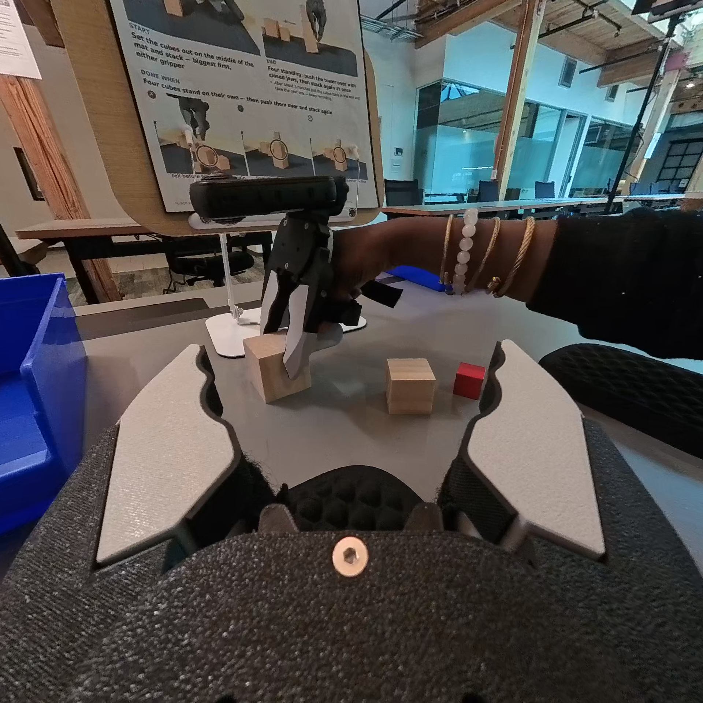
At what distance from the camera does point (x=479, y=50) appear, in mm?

Relative to the camera, point (x=479, y=50) sits at a depth of 4604 millimetres.

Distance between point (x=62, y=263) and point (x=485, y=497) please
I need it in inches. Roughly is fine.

The 3D distance between point (x=62, y=263) and point (x=485, y=497) comes to 208 inches.

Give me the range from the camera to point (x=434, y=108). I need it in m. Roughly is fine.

Point (x=434, y=108) lies at roughly 4.87 metres from the camera.

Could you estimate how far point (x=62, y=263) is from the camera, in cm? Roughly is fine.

Point (x=62, y=263) lies at roughly 370 centimetres from the camera.

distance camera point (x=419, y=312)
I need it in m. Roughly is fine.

The range from the camera to point (x=419, y=312) is 0.52 metres.

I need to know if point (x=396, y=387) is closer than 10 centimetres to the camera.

no

